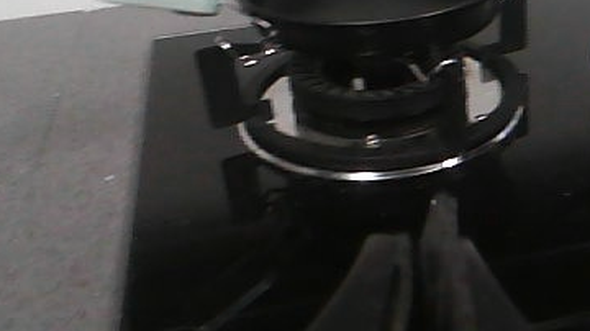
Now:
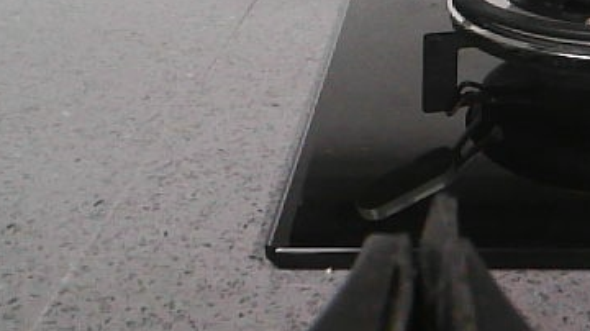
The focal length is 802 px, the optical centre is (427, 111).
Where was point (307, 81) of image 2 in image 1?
[112, 246]
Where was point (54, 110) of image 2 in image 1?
out of view
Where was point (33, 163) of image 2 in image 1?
out of view
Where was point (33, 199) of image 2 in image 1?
out of view
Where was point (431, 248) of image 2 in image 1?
on the gripper
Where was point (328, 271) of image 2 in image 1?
out of view
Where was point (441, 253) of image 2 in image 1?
on the gripper
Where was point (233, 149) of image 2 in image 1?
out of view
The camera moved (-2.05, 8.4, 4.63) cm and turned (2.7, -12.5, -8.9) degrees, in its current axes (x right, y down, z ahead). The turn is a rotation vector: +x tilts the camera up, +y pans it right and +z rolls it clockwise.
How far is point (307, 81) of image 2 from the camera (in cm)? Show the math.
In image 1: (112, 246)
Lens distortion: small
Without the rotation = (112, 246) rotated by (-2.7, 12.5, 8.9) degrees = (280, 241)
Shift in y = 241 - 81 = 160 px
Pixels from centre = 241 - 111 = 130 px
Depth = (focal length * move down - pixels from centre * move ahead) / shift = (802 * 8.4 - 130 * 4.63) / 160 = (6736.8 - 601.9) / 160 = 6134.9 / 160 = 38.3 cm
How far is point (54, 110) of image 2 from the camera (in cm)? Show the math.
In image 1: out of view, so can't triangulate
Depth by eye ≈ 35.8 cm
